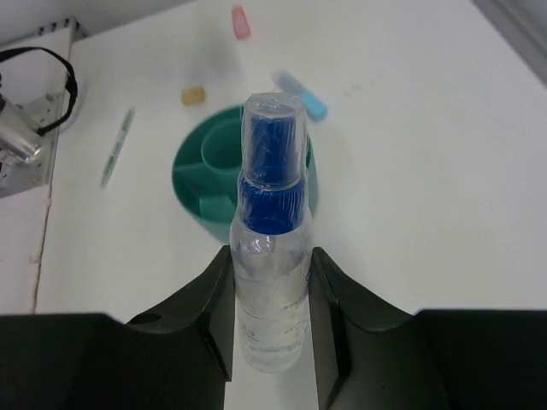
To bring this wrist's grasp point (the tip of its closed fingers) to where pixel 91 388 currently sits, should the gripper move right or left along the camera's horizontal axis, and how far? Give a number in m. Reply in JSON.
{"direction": "left", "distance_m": 0.018}

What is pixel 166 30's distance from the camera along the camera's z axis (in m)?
0.633

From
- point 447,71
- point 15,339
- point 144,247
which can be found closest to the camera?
point 15,339

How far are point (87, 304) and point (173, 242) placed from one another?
0.126 m

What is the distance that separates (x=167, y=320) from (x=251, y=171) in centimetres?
5.6

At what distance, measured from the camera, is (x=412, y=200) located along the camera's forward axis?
38.5 centimetres

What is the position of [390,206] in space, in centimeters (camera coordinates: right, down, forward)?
(12.7, -0.3, 38.7)

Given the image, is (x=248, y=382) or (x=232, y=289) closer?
(x=232, y=289)

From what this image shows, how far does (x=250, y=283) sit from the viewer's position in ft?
0.425

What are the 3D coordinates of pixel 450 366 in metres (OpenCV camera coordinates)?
(0.018, 0.017, 0.036)

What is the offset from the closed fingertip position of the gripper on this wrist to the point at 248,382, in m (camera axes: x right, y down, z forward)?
(-0.029, 0.151, 0.184)

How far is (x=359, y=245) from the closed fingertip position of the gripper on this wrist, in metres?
0.243

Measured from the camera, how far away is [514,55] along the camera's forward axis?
1.469 ft

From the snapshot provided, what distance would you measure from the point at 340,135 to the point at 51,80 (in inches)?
21.71

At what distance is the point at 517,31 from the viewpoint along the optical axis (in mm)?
474

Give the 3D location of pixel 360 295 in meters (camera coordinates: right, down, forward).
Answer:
(0.022, 0.024, 0.091)

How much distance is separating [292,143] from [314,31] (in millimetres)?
520

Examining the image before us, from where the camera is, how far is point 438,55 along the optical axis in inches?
18.68

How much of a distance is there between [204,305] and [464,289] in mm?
325

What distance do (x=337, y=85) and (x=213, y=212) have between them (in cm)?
25.8

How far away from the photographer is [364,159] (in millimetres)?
422

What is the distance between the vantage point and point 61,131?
56.1 cm

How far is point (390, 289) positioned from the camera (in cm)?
34.6

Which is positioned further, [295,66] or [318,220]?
[295,66]

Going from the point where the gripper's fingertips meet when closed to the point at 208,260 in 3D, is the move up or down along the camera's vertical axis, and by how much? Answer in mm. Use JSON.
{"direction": "down", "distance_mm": 39}

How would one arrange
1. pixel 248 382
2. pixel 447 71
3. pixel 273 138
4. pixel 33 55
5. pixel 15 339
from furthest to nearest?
pixel 33 55 → pixel 447 71 → pixel 248 382 → pixel 273 138 → pixel 15 339
